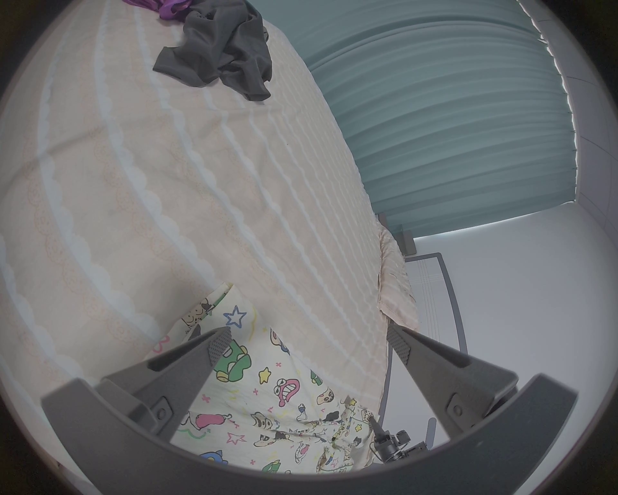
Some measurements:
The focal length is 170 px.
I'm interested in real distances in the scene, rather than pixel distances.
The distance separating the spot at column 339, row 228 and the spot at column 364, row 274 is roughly 10 in.
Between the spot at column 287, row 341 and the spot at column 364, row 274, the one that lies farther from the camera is the spot at column 364, row 274.
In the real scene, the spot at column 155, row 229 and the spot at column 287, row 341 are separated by 9 in, point to point.
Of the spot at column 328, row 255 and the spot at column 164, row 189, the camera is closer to the spot at column 164, row 189.
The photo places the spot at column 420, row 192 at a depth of 49 in.
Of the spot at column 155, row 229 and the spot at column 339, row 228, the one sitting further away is the spot at column 339, row 228.
